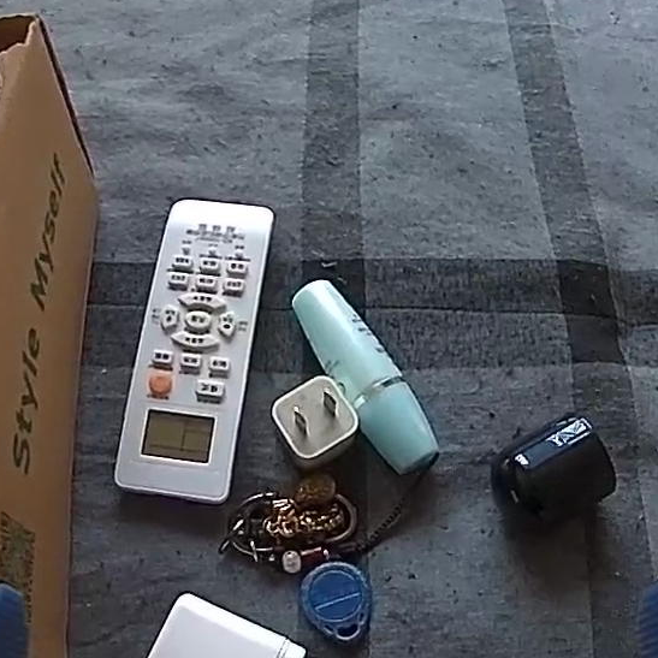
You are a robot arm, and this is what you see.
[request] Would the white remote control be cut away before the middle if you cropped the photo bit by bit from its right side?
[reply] No.
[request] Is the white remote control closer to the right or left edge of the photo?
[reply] Left.
